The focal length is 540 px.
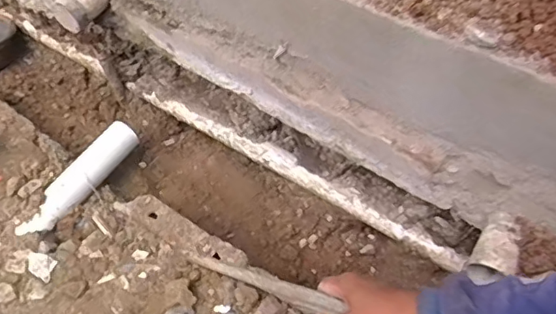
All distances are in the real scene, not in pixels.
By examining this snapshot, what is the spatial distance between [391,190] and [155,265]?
30.72 inches

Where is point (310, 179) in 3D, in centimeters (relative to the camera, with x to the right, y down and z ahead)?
(11.2, 7.9, 187.0)

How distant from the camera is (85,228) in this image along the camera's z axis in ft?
5.902

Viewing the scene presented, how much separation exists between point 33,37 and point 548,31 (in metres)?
2.126

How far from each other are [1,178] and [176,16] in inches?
32.31

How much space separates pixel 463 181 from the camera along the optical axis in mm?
1462

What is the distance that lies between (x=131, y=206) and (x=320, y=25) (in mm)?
834

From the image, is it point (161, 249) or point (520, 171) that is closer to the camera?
point (520, 171)

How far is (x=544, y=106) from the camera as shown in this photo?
1.155 meters

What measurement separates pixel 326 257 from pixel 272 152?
41.5 cm

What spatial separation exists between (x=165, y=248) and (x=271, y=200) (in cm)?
46.6

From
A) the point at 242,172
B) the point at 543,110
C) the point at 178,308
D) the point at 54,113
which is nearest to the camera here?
the point at 178,308

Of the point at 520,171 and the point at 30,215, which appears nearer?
the point at 520,171

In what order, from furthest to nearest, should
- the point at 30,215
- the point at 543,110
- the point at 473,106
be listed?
1. the point at 30,215
2. the point at 473,106
3. the point at 543,110

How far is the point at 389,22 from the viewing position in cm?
124.0

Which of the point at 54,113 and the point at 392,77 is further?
the point at 54,113

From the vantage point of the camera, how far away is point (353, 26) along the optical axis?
1.311 m

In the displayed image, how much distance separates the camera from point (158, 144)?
212.7 centimetres

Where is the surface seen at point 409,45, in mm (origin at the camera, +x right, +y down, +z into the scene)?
(305, -259, 1258)

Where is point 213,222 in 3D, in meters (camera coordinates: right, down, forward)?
(-0.233, 0.235, 1.955)

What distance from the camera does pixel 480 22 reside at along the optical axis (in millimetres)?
1152

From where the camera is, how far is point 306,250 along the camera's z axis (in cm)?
180.1

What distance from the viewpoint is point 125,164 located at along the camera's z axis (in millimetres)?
2104
